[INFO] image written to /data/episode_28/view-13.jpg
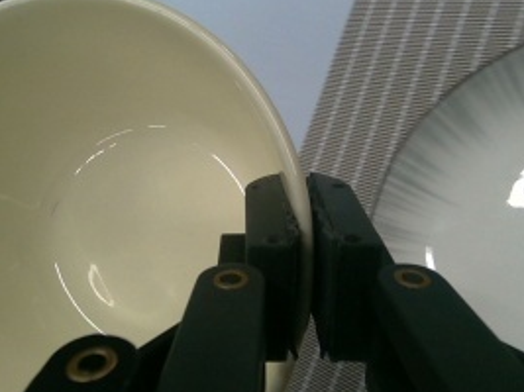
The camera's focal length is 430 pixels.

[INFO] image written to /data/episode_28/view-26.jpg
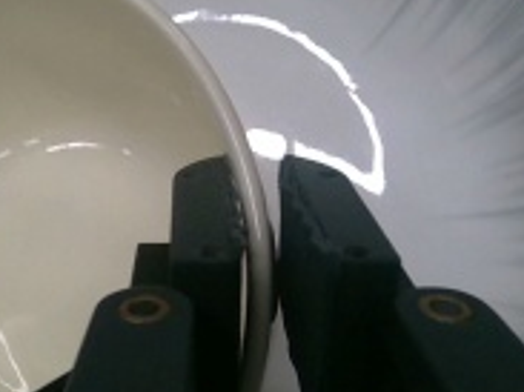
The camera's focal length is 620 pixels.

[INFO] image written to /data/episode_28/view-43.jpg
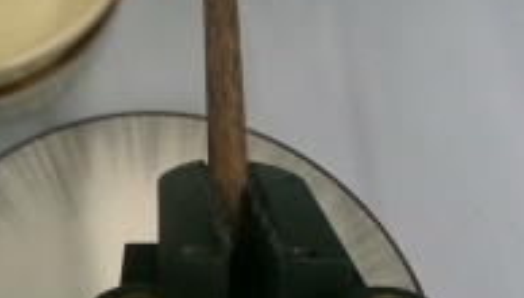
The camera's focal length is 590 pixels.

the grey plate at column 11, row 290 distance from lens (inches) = 8
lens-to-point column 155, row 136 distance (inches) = 8
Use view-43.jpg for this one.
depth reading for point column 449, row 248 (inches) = 10
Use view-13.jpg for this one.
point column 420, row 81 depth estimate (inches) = 8
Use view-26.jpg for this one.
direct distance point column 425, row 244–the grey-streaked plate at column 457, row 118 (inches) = 1
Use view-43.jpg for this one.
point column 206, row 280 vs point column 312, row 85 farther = point column 312, row 85
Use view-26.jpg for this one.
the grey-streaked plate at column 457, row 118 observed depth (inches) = 6
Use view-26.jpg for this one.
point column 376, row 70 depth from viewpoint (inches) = 6
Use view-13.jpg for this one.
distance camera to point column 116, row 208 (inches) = 6
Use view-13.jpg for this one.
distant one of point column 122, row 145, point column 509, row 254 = point column 509, row 254
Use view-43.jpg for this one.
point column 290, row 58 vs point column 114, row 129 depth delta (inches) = 3
